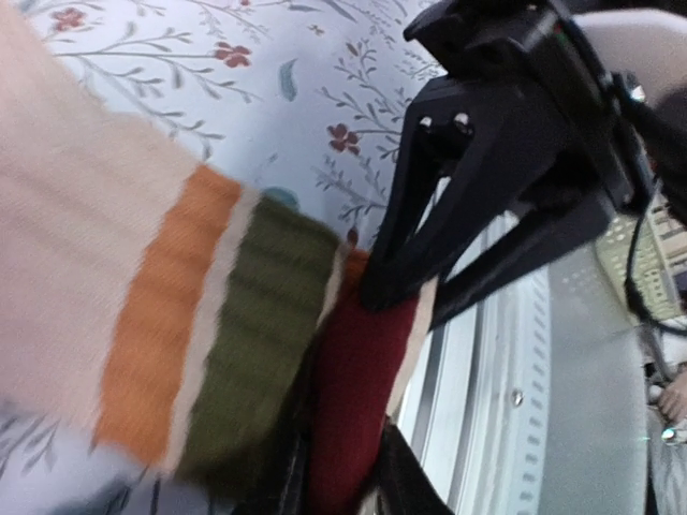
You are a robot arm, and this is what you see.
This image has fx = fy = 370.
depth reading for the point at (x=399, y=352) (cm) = 9.5
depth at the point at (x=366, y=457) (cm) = 7.7
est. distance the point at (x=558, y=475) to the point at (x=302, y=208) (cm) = 22.7
